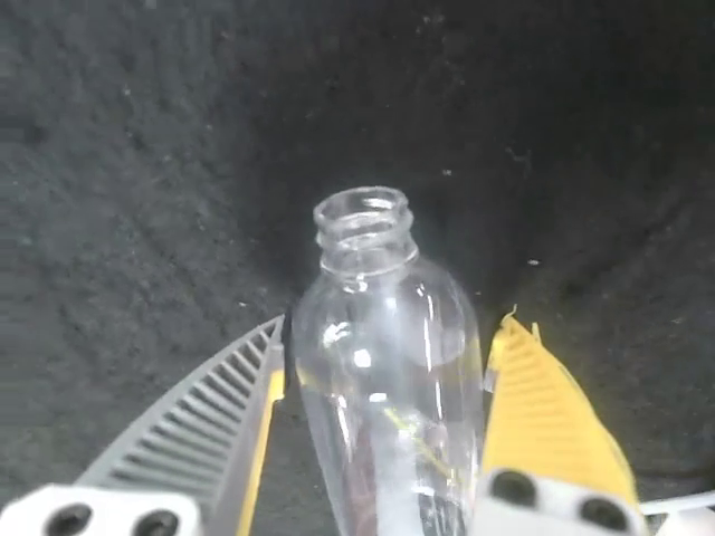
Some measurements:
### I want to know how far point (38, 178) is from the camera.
approx. 12.1 centimetres

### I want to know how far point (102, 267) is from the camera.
approx. 13.0 centimetres

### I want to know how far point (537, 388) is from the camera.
approx. 10.2 centimetres

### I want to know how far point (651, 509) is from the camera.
approx. 16.4 centimetres

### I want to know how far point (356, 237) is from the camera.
approx. 11.1 centimetres

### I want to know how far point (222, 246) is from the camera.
approx. 12.8 centimetres

